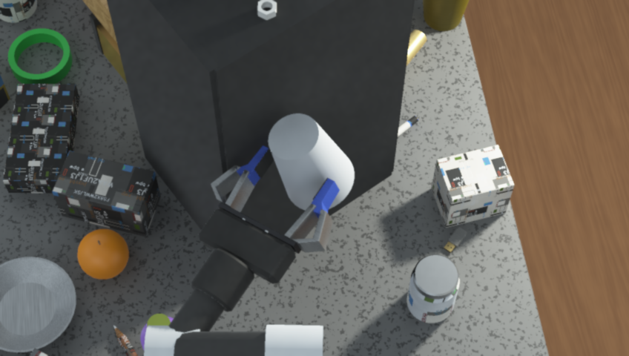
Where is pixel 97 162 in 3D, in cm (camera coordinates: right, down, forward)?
(-30.8, -2.3, 172.4)

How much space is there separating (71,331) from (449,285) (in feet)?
1.726

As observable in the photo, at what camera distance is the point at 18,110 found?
5.940ft

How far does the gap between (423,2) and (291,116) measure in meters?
0.576

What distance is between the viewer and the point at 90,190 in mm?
1703

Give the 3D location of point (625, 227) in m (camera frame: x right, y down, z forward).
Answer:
(0.719, 0.114, 2.804)

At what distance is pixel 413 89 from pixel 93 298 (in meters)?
0.581

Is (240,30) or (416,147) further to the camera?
(416,147)

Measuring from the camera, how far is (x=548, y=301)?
2.715m

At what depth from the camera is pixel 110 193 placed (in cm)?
170.0

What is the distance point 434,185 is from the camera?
177.0 centimetres

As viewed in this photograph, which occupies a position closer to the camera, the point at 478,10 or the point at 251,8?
the point at 251,8

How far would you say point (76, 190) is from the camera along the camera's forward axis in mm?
1702

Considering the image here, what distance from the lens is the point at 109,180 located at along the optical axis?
67.33 inches

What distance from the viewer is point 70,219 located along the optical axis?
1768 mm

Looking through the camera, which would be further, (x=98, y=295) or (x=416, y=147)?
(x=416, y=147)

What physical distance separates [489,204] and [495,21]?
1.432 metres
